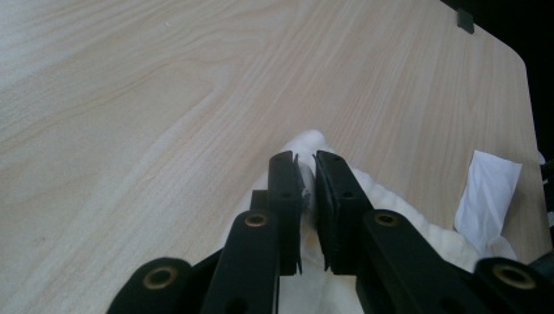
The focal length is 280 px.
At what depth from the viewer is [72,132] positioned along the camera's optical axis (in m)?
0.12

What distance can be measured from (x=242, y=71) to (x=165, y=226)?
99 mm

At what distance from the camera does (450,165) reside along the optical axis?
0.19m

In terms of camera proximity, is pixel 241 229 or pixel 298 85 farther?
pixel 298 85

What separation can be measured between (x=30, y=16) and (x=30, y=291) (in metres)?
0.13

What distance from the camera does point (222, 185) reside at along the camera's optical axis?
12.9 centimetres

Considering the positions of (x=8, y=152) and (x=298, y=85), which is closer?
(x=8, y=152)

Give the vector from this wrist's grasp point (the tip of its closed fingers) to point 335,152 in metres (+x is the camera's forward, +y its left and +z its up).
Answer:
(0.047, -0.023, 0.010)

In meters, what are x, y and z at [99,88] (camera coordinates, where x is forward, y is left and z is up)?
(0.132, 0.083, 0.032)

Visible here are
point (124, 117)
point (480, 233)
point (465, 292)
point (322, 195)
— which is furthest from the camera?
point (480, 233)

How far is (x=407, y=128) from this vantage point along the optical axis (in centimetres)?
19.3

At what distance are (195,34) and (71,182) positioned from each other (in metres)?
0.11

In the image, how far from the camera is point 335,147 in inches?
6.41

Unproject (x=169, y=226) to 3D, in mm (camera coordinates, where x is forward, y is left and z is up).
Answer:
(112, 43, -28)

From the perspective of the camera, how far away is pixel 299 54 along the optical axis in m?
0.19

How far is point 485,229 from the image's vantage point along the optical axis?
0.555 ft

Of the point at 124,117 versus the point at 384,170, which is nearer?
the point at 124,117

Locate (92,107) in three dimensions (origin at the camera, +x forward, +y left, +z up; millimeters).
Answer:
(125, 82, 22)

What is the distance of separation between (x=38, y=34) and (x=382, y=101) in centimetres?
20.0

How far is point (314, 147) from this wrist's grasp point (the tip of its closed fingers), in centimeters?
3.3

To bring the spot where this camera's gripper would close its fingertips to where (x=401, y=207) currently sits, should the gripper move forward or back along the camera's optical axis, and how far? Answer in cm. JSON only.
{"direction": "forward", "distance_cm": 1.8}

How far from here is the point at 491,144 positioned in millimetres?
218

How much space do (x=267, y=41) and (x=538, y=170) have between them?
0.23 metres

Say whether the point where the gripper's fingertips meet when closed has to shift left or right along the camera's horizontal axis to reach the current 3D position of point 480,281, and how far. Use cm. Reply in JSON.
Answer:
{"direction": "right", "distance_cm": 3.0}

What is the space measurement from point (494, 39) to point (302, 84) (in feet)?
0.98

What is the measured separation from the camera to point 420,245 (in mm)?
60

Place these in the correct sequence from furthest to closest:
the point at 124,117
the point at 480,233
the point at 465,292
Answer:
the point at 480,233
the point at 124,117
the point at 465,292
